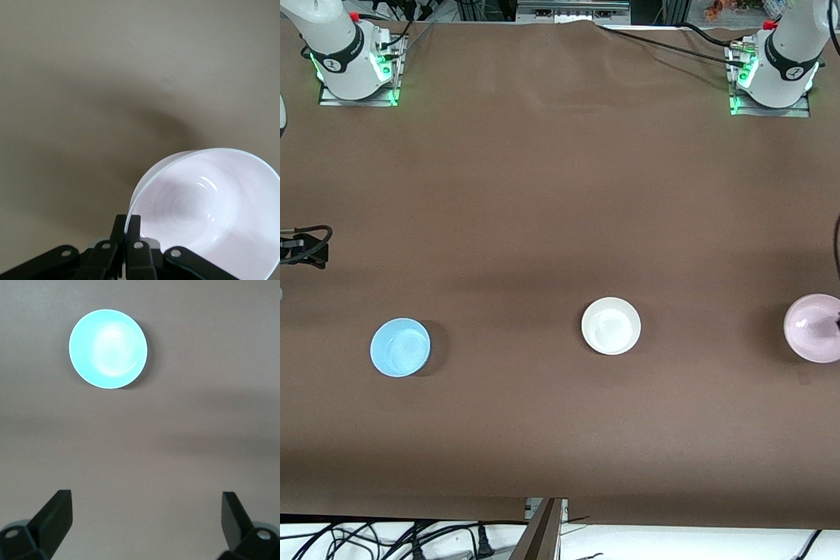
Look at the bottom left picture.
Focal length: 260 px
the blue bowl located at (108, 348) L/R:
left
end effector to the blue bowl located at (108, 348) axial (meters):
0.28
